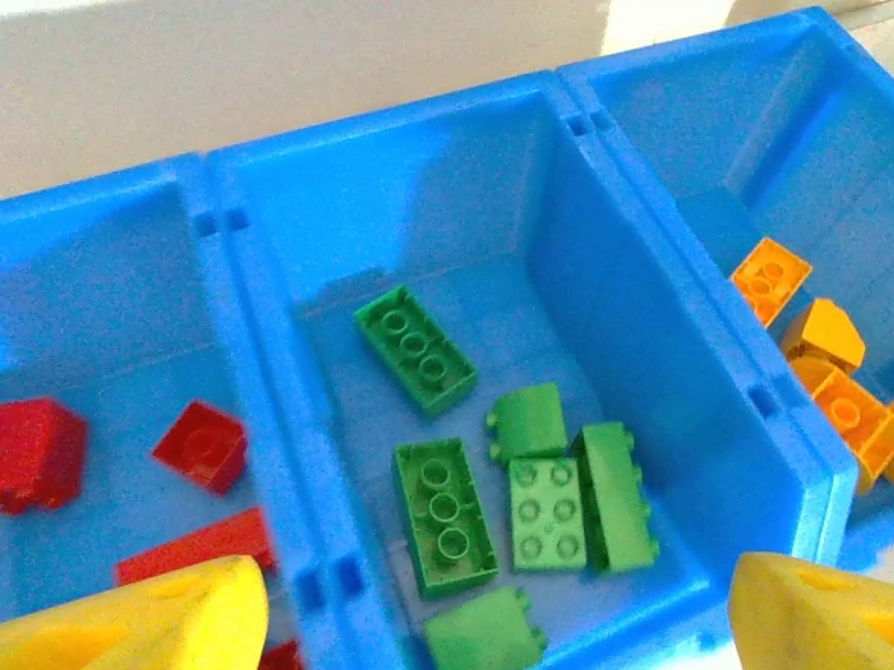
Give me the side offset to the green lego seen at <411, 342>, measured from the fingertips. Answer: left by 41 millimeters
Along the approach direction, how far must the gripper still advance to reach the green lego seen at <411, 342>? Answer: 204 millimeters
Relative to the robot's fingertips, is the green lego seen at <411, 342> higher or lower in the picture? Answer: higher
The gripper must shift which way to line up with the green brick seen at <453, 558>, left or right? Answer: left
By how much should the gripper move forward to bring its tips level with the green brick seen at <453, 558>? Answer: 117 millimeters
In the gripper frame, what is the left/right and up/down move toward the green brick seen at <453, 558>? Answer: left by 16 millimeters, down by 106 millimeters
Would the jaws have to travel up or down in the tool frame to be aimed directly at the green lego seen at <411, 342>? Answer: down
